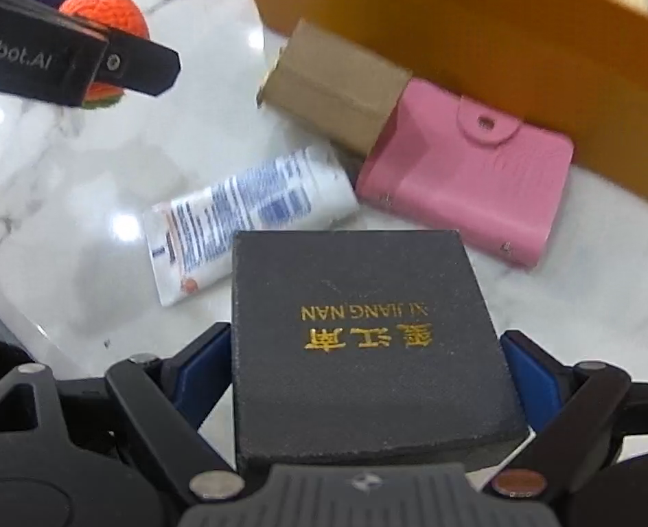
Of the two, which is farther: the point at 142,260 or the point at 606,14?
the point at 142,260

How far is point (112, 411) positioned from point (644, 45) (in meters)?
0.227

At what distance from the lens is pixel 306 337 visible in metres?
0.117

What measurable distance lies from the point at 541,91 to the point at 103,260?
0.880 ft

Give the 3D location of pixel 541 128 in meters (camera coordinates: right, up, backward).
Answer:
(0.123, 0.075, -0.262)

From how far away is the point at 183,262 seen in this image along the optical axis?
0.884ft

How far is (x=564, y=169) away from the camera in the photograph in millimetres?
250

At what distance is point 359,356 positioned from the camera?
0.376ft

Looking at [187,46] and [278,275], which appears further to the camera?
[187,46]

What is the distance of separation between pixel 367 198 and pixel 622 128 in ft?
0.467

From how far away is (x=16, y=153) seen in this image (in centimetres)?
33.8

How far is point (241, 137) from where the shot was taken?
31.2cm

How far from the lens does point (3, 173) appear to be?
1.094ft

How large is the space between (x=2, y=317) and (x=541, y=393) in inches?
12.73

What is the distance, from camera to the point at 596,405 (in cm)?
7.6

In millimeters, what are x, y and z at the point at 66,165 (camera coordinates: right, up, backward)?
(-185, 65, -325)

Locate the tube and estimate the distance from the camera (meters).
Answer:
[248, 211], 0.271 meters

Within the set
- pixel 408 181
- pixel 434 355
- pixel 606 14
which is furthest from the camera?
pixel 408 181

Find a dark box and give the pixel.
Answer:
(372, 335)
